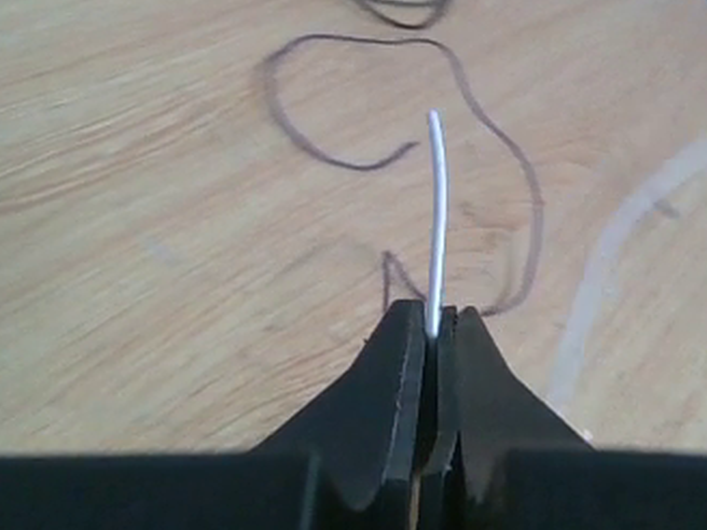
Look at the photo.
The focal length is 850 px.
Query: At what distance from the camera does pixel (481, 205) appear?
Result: The camera is 43 cm from pixel (481, 205).
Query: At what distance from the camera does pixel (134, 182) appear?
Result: The camera is 34 cm from pixel (134, 182).
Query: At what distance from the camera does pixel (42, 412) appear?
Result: The camera is 28 cm from pixel (42, 412).
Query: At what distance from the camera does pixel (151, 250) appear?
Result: The camera is 33 cm from pixel (151, 250).
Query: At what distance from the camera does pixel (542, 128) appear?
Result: The camera is 50 cm from pixel (542, 128).
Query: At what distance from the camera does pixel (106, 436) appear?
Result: The camera is 29 cm from pixel (106, 436).
